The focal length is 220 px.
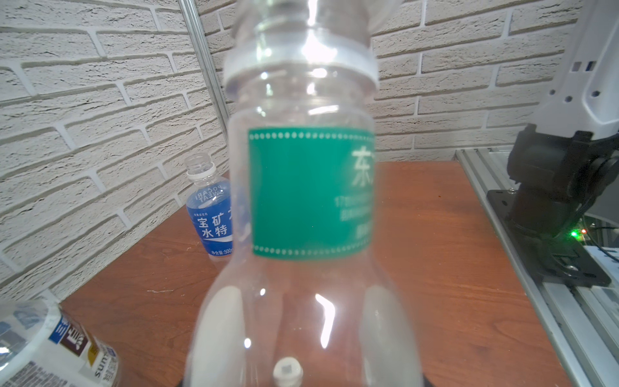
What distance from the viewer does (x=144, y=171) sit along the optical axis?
0.555 meters

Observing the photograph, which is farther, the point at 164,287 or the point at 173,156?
the point at 173,156

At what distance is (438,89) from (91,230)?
0.843 meters

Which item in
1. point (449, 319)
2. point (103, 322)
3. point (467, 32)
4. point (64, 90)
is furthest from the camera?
point (467, 32)

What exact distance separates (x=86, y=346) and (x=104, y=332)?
247 mm

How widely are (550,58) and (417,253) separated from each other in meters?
0.488

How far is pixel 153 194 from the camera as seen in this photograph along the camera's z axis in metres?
0.578

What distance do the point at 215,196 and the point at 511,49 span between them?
2.107 ft

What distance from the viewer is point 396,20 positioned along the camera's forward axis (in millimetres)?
489

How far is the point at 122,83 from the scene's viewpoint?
500 millimetres

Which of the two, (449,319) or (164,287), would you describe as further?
(164,287)

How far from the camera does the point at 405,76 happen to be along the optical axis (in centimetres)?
53.7

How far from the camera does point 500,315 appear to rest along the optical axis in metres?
0.253

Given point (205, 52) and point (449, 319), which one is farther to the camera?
point (205, 52)

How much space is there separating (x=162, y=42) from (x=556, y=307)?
0.899 meters

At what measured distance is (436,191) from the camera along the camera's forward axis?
1.518ft

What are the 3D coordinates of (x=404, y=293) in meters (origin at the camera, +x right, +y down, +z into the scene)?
(0.135, 0.119, 0.293)

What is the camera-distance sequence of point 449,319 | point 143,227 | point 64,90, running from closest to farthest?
point 449,319 < point 64,90 < point 143,227

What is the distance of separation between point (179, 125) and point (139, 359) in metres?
0.553

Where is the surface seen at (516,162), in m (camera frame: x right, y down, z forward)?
(0.286, -0.048, 0.292)

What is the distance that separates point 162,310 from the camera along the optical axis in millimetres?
343

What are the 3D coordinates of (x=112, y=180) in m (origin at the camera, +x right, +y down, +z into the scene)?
(-0.437, -0.041, 0.493)

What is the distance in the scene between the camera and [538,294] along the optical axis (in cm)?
26.3
